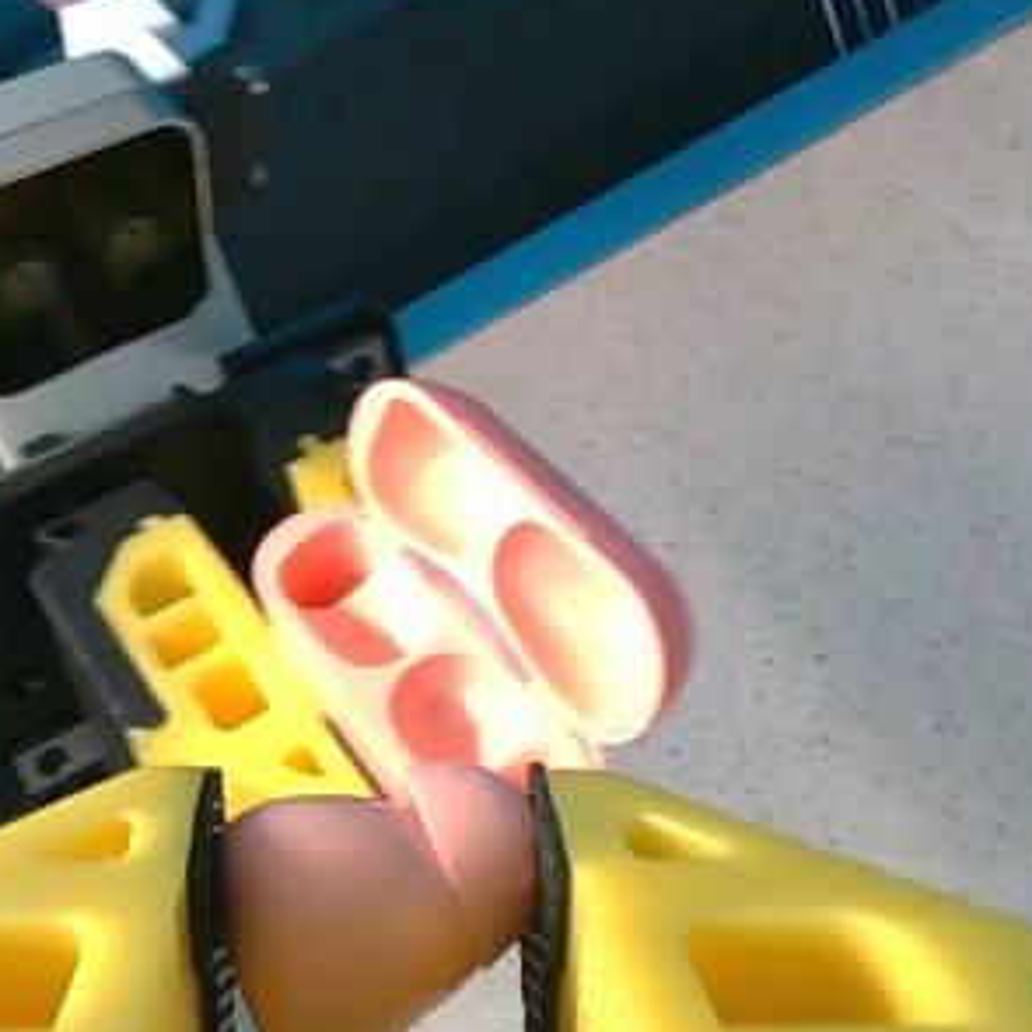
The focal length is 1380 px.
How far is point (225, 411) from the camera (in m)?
0.24
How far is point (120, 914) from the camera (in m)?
0.07
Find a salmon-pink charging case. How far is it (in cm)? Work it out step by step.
Position in the image: (467, 613)
Endpoints: (342, 735), (575, 487)
Span in the image = √((575 - 342)² + (735 - 487)²) = 340 px
Real span ≈ 4.4 cm
Distance = focal length × real span / span in the image = 1380 × 4.4 / 340 = 17.9 cm
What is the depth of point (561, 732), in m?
0.16
